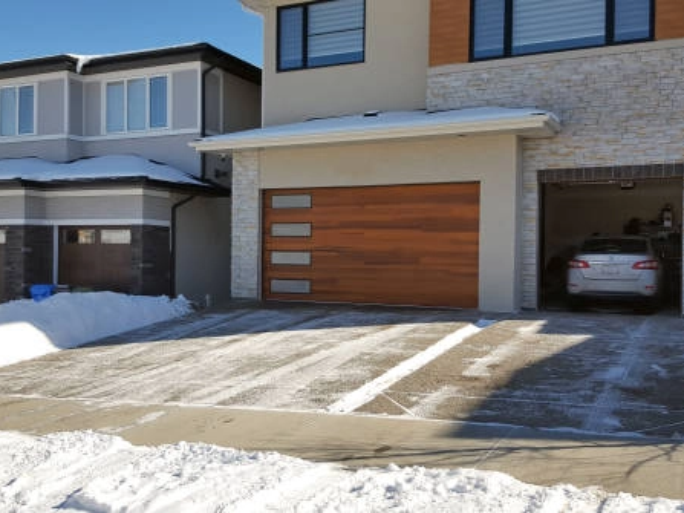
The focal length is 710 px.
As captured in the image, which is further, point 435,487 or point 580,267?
point 580,267

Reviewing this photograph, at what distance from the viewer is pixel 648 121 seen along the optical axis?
11.8 metres

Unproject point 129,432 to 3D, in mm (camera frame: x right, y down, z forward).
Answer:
(-1801, 1491, 6081)

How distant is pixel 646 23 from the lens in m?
12.0

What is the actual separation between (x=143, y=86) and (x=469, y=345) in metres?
11.7

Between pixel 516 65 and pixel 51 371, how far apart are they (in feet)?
30.2

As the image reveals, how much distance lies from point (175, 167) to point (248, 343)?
814cm

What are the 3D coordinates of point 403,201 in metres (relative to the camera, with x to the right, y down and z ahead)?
(1.15, -1.04, 13.40)

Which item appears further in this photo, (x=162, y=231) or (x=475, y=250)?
(x=162, y=231)

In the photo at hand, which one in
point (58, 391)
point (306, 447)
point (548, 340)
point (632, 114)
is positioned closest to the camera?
point (306, 447)

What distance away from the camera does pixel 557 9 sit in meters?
12.6

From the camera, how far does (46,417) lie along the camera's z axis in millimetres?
6802

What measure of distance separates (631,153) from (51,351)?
971 centimetres

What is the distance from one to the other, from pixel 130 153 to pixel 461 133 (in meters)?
9.20

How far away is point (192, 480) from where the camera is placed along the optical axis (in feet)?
15.4

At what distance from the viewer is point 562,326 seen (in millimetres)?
10636

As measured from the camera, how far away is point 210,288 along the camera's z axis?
17.6 meters

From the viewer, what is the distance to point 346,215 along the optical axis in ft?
46.0

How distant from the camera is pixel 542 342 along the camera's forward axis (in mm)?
9484

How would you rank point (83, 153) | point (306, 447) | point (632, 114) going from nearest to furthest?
point (306, 447) < point (632, 114) < point (83, 153)

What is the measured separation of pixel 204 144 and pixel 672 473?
37.8 feet

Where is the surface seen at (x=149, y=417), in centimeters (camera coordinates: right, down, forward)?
(-177, 148, 659)

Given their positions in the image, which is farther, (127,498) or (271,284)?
(271,284)
